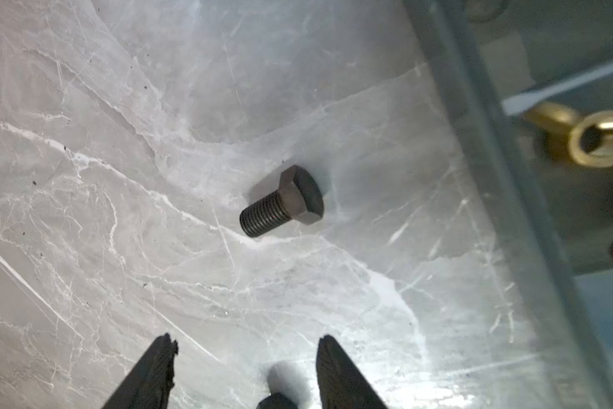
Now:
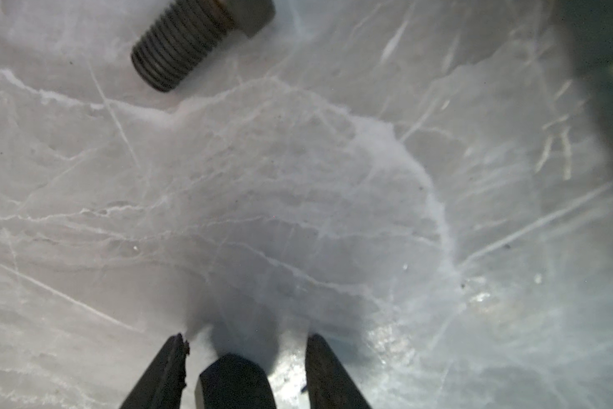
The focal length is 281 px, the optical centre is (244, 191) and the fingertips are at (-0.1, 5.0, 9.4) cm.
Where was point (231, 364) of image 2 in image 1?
[278, 400]
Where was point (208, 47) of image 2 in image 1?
[281, 221]
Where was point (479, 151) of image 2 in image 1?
[450, 310]
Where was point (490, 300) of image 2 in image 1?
[454, 406]
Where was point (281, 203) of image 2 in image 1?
[319, 310]
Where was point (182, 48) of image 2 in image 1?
[267, 222]
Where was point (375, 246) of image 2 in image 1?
[377, 351]
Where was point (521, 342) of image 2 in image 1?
out of view
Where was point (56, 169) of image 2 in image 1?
[185, 257]
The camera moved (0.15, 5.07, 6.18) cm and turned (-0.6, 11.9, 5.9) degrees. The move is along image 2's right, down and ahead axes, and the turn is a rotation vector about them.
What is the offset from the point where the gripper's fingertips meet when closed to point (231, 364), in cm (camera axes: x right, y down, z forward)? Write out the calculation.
Same point in image 1: (278, 400)
Lens distortion: small, but non-square pixels can throw off triangulation
Depth by eye ≈ 9.7 cm
Right of the camera ≈ -0.5 cm
Down from the camera ≈ 5.6 cm
From the fingertips = (right, down, depth) - fingertips = (-0.5, 5.6, 9.7) - (-0.1, 5.0, 9.4) = (-0.4, 0.6, 0.3) cm
Would the fingertips close on that exact spot? yes
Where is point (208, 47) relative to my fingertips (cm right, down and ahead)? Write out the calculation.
Same point in image 1: (281, 221)
Lens distortion: small
Corrected for the turn = (281, 221) rotated by (0.6, -11.9, -5.9) degrees = (225, 217)
Parallax in y = 217 - 47 = 170 px
Pixels from centre = 217 - 191 = 26 px
Depth = (focal length × move down - pixels from centre × move ahead) / parallax = (281 × 5.07 - 26 × 6.18) / 170 = (1424.67 - 160.68) / 170 = 1263.99 / 170 = 7.4 cm
Right of the camera ≈ -1.0 cm
Down from the camera ≈ -3.6 cm
From the fingertips = (right, down, depth) - fingertips = (-1.0, -3.6, 7.4) - (-0.1, 5.0, 9.4) = (-0.9, -8.6, -2.0) cm
Would the fingertips close on that exact spot? no
